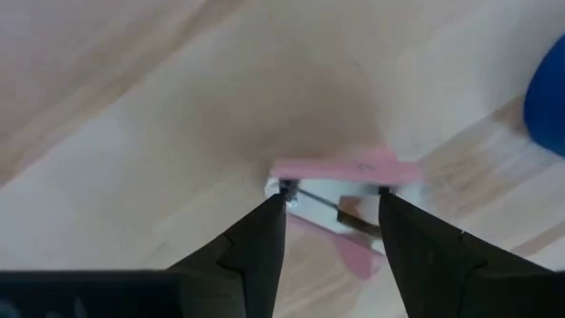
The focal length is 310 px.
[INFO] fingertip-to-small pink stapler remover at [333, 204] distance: 0.019 m
